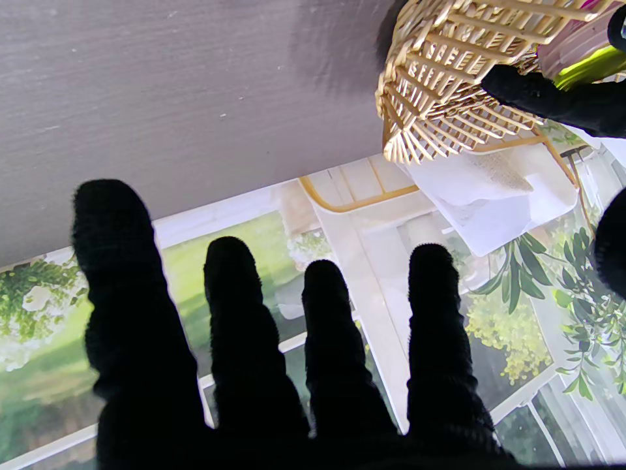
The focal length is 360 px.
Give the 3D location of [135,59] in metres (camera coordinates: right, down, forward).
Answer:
(-0.090, -0.089, 0.182)

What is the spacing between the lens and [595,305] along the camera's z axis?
2.311 ft

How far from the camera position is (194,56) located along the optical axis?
0.194 metres

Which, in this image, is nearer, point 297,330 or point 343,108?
point 343,108

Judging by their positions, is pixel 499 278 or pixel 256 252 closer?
pixel 256 252

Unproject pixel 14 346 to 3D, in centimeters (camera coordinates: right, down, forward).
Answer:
(-34.8, 12.9, 42.5)

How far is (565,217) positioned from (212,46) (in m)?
0.765

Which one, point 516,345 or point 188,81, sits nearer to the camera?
point 188,81

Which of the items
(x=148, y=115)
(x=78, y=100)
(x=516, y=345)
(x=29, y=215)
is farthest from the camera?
(x=516, y=345)

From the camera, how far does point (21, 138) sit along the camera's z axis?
0.211 m

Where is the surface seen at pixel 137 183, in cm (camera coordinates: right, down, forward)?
(-16.4, -4.8, 33.9)

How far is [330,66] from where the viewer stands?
0.253 metres

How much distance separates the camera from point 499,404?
1.779 ft

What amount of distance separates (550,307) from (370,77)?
591 millimetres

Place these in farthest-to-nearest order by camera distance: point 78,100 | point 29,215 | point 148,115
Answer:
1. point 29,215
2. point 148,115
3. point 78,100

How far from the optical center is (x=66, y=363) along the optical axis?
42.9 cm

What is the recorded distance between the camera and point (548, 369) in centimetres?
61.1

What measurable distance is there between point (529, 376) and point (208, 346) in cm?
52.2

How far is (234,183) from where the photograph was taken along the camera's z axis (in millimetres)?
445

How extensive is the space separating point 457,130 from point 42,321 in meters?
0.516

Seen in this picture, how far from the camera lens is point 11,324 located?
431 millimetres

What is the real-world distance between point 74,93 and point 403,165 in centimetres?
45.9

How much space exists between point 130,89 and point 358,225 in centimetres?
37.4
